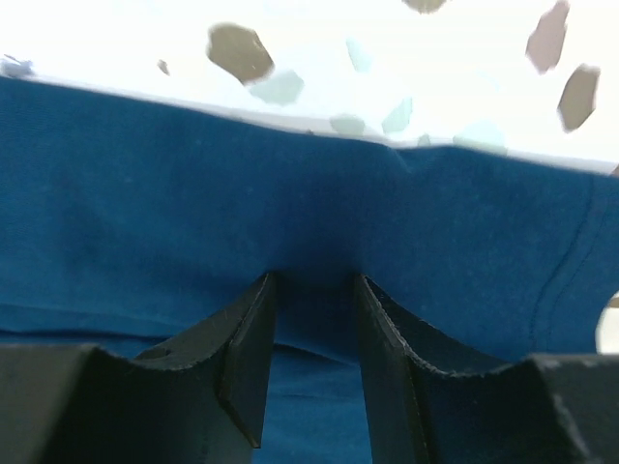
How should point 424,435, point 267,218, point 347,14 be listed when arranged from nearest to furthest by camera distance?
1. point 424,435
2. point 347,14
3. point 267,218

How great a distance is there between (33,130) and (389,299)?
0.419 ft

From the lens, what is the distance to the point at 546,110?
0.418ft

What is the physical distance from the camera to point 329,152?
129 mm

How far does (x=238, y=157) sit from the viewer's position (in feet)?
0.427

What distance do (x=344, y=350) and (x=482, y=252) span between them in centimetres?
6.6

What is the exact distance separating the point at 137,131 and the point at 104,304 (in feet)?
0.217

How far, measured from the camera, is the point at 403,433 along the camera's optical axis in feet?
0.219

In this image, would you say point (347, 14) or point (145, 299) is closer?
point (347, 14)

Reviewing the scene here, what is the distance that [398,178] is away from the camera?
131mm

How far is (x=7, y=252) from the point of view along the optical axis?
13.5cm

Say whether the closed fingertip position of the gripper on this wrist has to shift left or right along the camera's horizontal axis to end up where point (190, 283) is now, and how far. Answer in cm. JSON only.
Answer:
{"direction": "left", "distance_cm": 4.7}

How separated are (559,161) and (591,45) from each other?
3.7cm

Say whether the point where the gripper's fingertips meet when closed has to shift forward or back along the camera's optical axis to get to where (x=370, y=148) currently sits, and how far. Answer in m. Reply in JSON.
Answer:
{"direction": "back", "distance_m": 0.021}

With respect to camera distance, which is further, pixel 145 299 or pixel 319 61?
pixel 145 299

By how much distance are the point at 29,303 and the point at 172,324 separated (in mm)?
53

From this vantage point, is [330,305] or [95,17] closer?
[95,17]

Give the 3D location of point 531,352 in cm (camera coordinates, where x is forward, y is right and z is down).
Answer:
(15.6, 8.9, 4.7)

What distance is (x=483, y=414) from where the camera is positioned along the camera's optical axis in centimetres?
4.3

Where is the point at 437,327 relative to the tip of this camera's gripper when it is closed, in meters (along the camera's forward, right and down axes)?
(0.002, 0.050, 0.018)

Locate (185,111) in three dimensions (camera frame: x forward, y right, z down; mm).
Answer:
(125, -44, -42)

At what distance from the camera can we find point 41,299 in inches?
5.52

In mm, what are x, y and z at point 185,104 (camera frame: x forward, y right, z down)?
(126, -44, -44)

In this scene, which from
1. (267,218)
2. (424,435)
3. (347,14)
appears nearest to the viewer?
(424,435)

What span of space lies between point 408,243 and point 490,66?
0.211 ft

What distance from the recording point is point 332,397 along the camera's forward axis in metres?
0.169

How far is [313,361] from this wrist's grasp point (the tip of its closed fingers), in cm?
3.6
